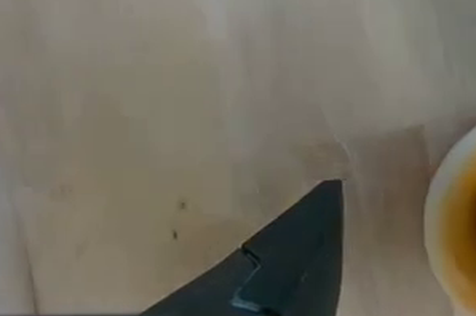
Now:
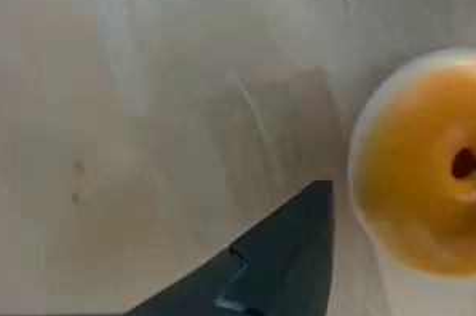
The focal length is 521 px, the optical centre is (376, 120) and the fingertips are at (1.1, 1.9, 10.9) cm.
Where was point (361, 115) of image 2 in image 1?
[443, 162]
